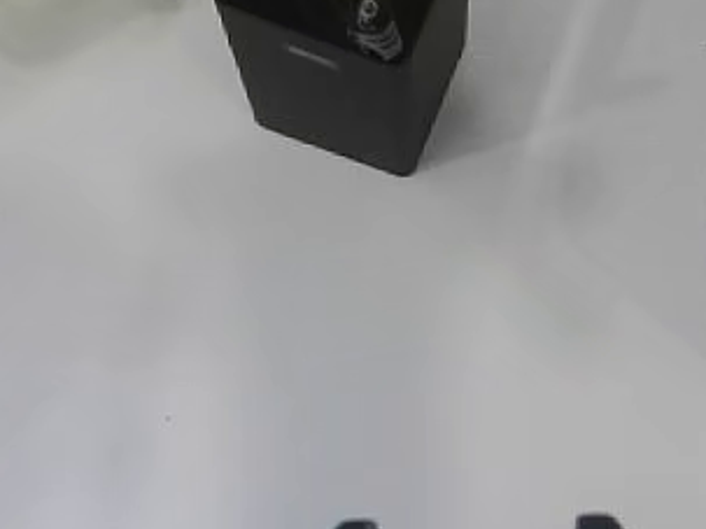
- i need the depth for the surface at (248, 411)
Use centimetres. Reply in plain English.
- The surface at (248, 411) appears at a camera distance of 47.2 centimeters.
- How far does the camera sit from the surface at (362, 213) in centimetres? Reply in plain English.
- The range from the camera to the surface at (362, 213) is 49.6 centimeters.
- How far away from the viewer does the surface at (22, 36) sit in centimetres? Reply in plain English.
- Seen from the camera, the surface at (22, 36) lies at a depth of 53.6 centimeters.
